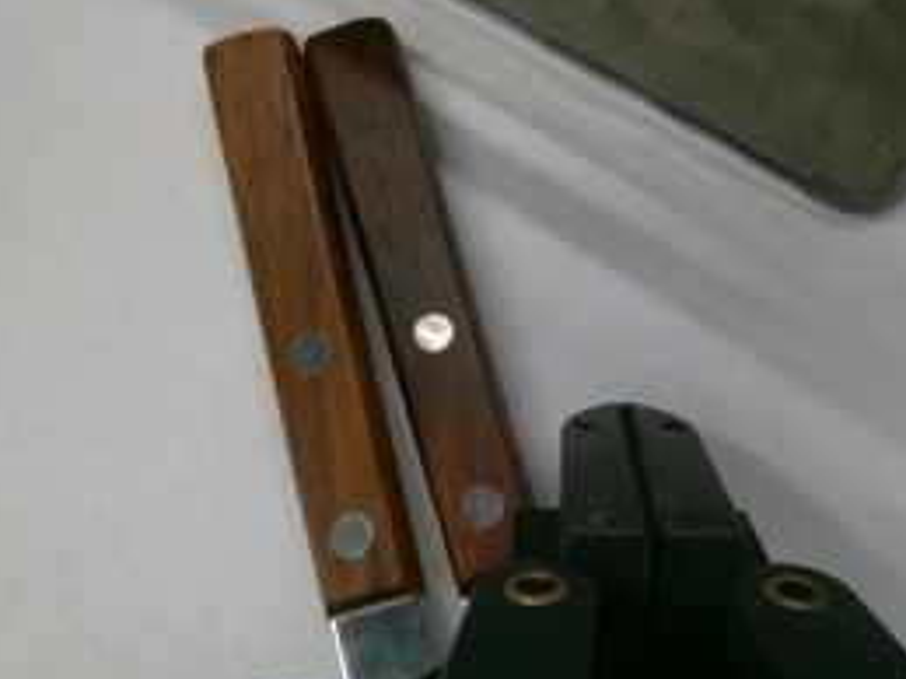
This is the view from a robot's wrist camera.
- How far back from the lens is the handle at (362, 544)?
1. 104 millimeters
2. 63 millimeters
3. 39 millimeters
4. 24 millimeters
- 1. 104 millimeters
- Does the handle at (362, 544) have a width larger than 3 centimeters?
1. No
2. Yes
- 1. No
